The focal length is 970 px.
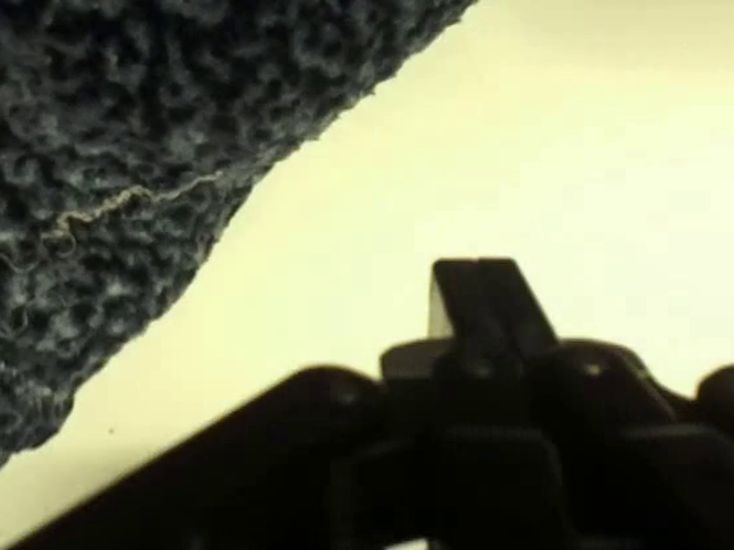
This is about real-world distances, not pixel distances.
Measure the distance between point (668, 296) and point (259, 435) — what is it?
333 millimetres

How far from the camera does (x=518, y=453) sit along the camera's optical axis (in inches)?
4.07

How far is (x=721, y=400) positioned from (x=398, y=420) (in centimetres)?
4.0

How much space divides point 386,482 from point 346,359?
0.264m

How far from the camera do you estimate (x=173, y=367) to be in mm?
372

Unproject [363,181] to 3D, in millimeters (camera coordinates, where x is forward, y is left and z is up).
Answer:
(367, 2, 36)

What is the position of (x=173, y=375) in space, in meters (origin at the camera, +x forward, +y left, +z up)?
(0.373, 0.075, -0.039)

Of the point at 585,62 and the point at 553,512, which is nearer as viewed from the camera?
the point at 553,512

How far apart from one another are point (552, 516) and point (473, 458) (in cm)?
1.1

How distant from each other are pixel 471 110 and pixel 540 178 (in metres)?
0.041

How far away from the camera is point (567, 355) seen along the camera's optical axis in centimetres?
13.3

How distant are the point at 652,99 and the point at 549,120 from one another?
0.043 m

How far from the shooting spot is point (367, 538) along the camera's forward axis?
0.127 m

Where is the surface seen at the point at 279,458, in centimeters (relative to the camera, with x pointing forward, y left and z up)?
(10.8, 1.0, -2.0)

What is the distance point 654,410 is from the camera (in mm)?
121

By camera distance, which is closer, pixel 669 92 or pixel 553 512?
pixel 553 512

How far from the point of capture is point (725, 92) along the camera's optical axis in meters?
0.392

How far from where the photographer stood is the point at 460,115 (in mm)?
368

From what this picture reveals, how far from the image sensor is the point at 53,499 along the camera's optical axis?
1.239 ft

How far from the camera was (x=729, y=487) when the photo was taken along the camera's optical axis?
0.099m
